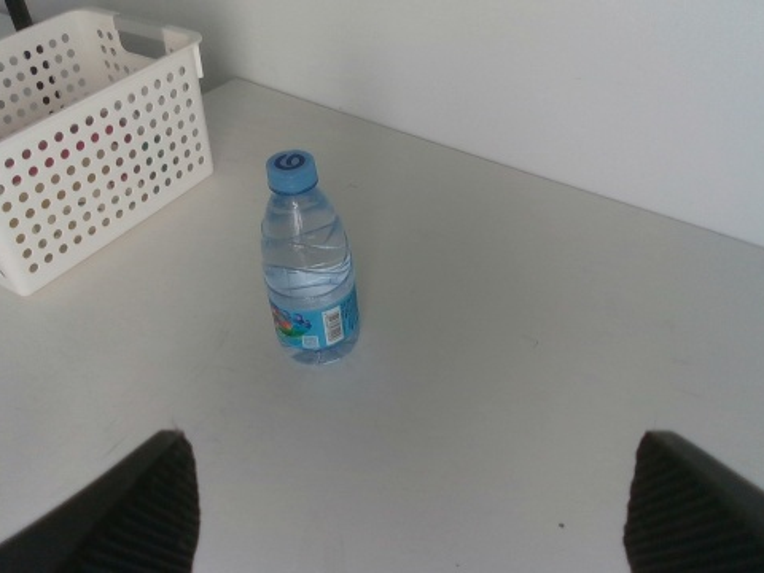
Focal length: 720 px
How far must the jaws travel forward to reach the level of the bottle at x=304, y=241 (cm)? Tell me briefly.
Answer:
Approx. 34.9 cm.
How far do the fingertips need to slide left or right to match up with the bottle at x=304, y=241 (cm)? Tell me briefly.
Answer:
For the bottle at x=304, y=241: 5.4 cm to the left.
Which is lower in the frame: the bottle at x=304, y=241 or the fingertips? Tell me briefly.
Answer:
The fingertips are lower in the frame.
